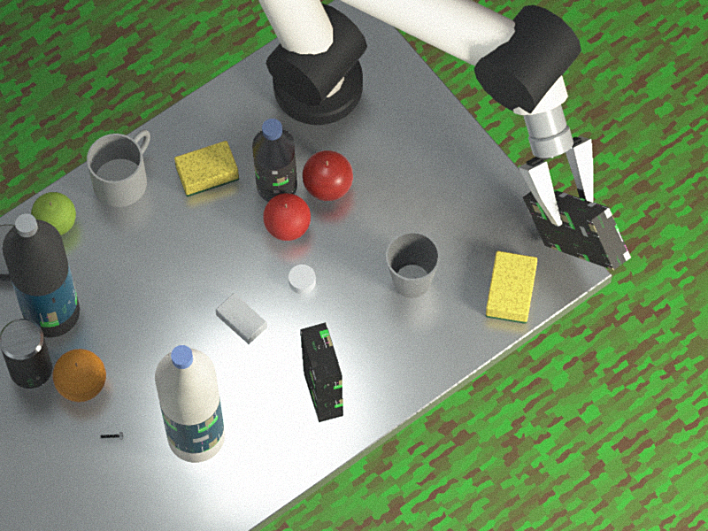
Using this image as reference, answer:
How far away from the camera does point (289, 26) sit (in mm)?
3881

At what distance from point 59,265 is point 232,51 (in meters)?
1.485

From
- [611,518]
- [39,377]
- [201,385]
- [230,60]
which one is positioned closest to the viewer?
[201,385]

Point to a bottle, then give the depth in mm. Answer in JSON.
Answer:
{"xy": [41, 275], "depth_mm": 3701}

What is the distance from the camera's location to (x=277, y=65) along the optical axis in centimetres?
395.9

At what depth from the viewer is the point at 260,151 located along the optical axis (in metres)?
3.867

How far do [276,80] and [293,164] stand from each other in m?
0.169

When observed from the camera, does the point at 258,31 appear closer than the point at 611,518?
No

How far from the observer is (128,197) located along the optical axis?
3973 millimetres

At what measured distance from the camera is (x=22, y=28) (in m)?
5.154

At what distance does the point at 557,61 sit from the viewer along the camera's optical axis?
3713 mm

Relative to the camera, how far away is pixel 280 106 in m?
4.055

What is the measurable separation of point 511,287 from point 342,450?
0.363 m

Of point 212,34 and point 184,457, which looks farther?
point 212,34

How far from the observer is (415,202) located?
13.099ft

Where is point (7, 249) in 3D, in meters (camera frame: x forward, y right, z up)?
(3.690, -0.501, 0.024)

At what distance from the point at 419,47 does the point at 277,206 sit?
1.282 metres

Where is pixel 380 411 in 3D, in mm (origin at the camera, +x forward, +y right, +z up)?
(3845, 41, -220)
